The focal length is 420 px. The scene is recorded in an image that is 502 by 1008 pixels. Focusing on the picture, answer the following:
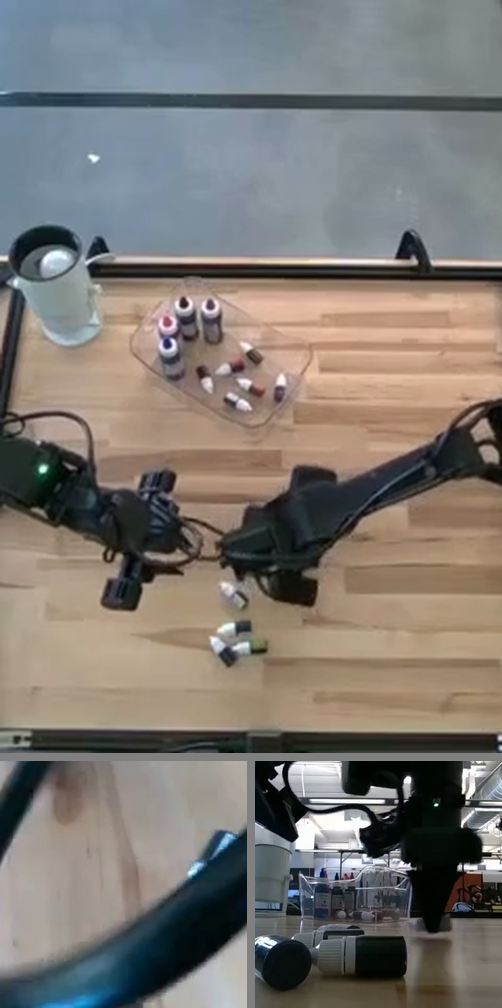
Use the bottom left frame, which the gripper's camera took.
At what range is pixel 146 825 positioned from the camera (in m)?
0.243

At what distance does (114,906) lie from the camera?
224mm

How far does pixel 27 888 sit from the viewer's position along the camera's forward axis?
23.0 cm

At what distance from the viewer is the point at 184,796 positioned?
25.0 cm

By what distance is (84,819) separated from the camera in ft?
0.805

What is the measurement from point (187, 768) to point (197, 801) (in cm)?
2.5

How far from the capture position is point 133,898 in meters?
0.226

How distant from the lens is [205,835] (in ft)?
0.784

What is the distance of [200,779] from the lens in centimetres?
25.4

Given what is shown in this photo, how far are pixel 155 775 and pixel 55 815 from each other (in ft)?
0.213

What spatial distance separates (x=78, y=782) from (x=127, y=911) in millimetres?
87

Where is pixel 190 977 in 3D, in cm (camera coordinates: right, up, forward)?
(3.4, -4.7, 20.8)

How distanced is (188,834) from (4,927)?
4.42 inches

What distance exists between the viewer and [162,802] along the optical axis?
0.248 metres

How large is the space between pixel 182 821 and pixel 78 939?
0.090 m

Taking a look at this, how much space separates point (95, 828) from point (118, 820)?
0.014 m

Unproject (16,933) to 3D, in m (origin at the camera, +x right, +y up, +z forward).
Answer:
(-0.054, -0.025, 0.220)

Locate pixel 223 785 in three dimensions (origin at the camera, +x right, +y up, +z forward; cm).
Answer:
(6.2, 6.1, 25.2)
